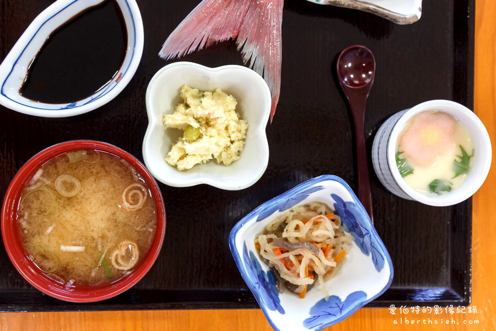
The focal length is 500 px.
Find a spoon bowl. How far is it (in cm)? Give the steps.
Position in the image: (356, 67)
Endpoints: (354, 87), (358, 46)
Apparent size = √((358 - 354)² + (87 - 46)²) = 41 px
Real size ≈ 3.0 cm
Depth = focal length · real size / apparent size = 500 · 3.0 / 41 = 36.6 cm
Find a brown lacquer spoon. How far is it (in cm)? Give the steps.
Position in the image: (357, 100)
Endpoints: (355, 45), (372, 220)
Apparent size = √((372 - 355)² + (220 - 45)²) = 176 px
Real size ≈ 12.8 cm
Depth = focal length · real size / apparent size = 500 · 12.8 / 176 = 36.4 cm
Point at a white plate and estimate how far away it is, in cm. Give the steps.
Position in the image: (246, 108)
Endpoints: (147, 94), (268, 154)
Apparent size = √((268 - 147)² + (154 - 94)²) = 135 px
Real size ≈ 8.9 cm
Depth = focal length · real size / apparent size = 500 · 8.9 / 135 = 33.0 cm
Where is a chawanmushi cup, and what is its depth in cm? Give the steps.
Position in the image: (389, 153)
Endpoints: (372, 156), (491, 150)
Apparent size = √((491 - 372)² + (156 - 150)²) = 119 px
Real size ≈ 8.2 cm
Depth = focal length · real size / apparent size = 500 · 8.2 / 119 = 34.5 cm
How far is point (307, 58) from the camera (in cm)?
36.5
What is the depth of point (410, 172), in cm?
35.2
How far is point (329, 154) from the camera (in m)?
0.366
